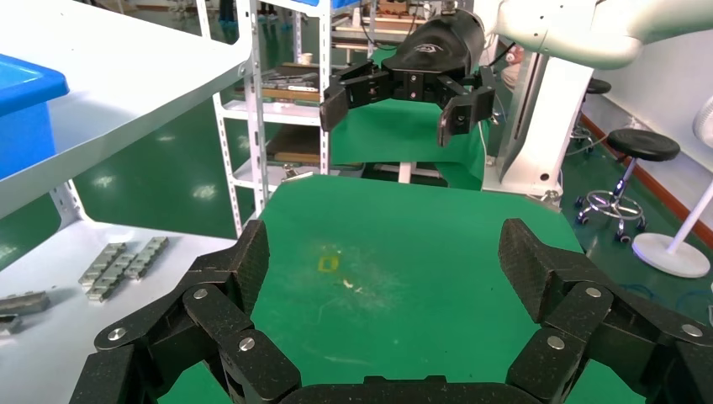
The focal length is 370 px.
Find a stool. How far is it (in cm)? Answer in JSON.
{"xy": [642, 145], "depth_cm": 198.5}
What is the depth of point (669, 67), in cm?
256.1
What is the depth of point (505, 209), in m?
0.760
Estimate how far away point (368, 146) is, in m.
1.496
